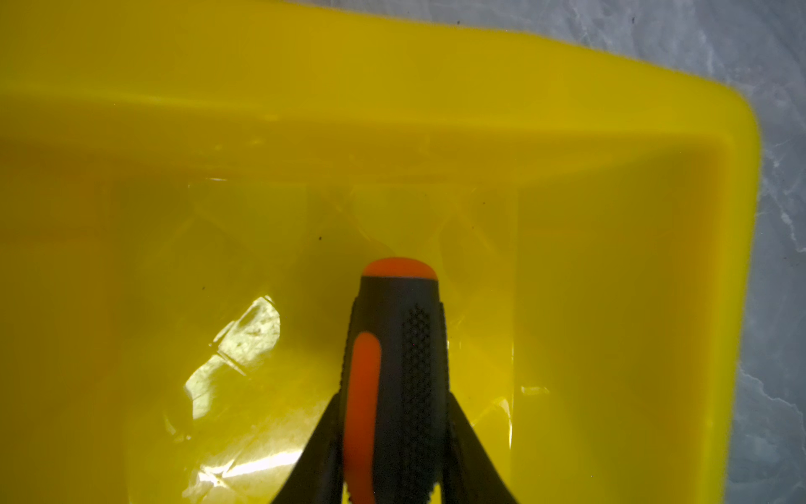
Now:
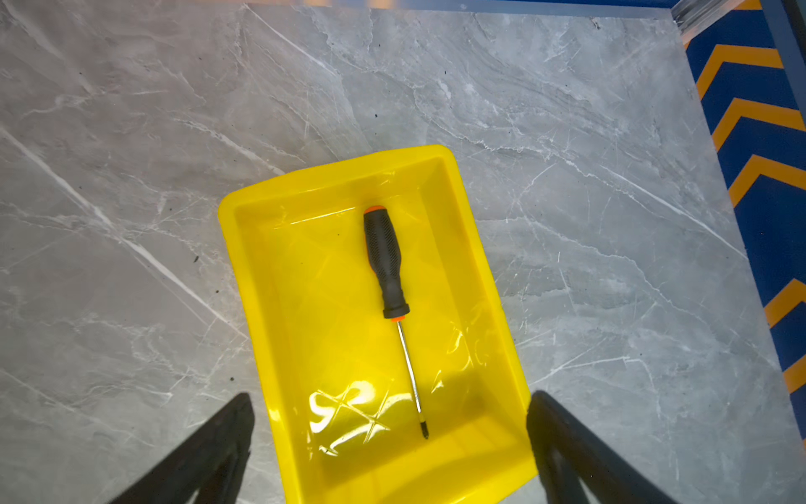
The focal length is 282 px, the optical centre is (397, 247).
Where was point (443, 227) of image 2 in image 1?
[562, 314]
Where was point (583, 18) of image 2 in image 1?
out of view
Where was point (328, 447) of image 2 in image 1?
out of view
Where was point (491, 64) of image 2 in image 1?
out of view
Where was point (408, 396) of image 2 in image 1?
out of view
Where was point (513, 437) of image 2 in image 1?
out of view
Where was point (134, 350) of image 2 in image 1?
out of view
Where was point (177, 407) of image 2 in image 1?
out of view
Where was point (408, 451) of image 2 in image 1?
out of view
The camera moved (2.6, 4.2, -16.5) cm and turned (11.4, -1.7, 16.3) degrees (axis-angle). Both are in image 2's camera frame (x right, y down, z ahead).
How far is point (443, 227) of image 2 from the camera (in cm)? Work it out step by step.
In image 1: (562, 314)
Lens distortion: small
Without the rotation = (562, 314) rotated by (-11.4, 1.7, -16.3) degrees = (604, 322)
Shift in x = 604 - 443 = 161 px
Pixels from centre = 604 - 397 = 207 px
Depth = (focal length · move right - pixels from centre · move ahead) / shift = (282 · 2.6 - 207 · (-16.5)) / 161 = (733.2 - (-3415.5)) / 161 = 4148.7 / 161 = 25.8 cm
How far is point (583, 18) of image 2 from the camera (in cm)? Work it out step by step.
In image 1: out of view, so can't triangulate
Depth ≈ 38.3 cm
